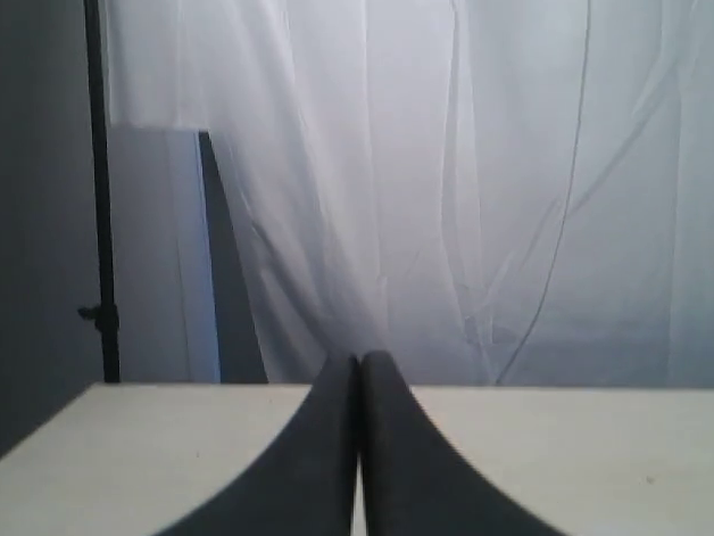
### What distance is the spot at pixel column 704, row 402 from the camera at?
63.6 cm

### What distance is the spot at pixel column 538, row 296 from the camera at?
76.2 cm

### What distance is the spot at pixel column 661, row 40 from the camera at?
65.1 cm

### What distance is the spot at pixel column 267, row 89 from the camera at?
74.9 cm

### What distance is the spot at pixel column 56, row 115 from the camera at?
81.1 cm

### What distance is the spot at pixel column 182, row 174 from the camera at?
82.9 cm

